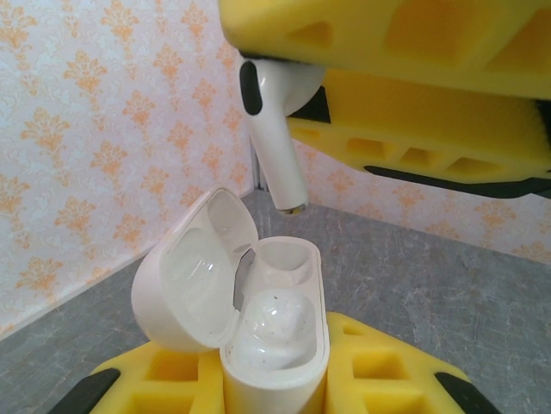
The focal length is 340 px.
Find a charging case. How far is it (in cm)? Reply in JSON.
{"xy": [215, 286], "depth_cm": 7.2}
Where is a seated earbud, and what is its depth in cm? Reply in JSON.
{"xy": [276, 86], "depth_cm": 5.1}
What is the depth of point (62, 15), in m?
0.425
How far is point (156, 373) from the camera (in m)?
0.066
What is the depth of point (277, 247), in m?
0.106
